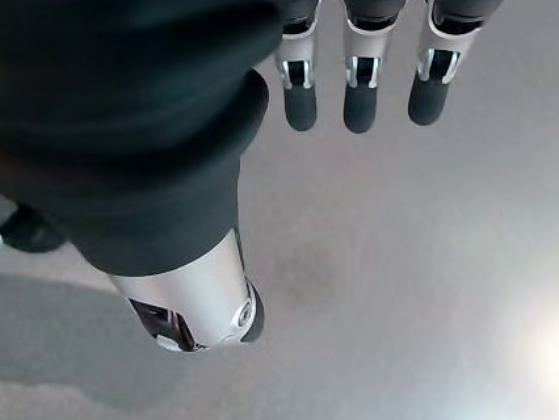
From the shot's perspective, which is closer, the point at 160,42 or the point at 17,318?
the point at 160,42

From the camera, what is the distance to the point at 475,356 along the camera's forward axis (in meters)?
0.619

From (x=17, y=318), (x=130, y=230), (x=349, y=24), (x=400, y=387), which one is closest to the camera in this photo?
(x=130, y=230)

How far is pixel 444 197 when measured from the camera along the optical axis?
0.596m

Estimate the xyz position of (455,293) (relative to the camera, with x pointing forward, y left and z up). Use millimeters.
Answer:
(607, -267, -126)

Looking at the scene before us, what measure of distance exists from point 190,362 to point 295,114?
0.436 meters

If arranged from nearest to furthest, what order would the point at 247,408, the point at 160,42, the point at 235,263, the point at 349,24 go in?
the point at 160,42
the point at 235,263
the point at 349,24
the point at 247,408

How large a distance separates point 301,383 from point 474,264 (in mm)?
312

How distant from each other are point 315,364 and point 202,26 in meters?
0.556

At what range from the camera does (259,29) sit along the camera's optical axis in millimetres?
71

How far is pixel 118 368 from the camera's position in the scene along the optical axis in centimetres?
51.2

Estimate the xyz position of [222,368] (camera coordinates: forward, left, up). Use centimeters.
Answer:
(53.7, 7.2, -20.1)

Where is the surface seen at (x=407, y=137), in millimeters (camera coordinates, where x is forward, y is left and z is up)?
(580, -183, 104)

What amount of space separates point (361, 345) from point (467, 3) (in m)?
0.536

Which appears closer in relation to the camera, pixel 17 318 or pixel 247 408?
pixel 17 318

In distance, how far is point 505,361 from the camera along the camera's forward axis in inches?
24.84

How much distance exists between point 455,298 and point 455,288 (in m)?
0.016

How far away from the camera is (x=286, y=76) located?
16.4cm

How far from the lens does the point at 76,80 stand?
6.2 centimetres

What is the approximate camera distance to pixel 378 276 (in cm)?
57.8

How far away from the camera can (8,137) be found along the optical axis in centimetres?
7.1

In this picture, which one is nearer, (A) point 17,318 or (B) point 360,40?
(B) point 360,40

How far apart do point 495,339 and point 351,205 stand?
1.059 feet
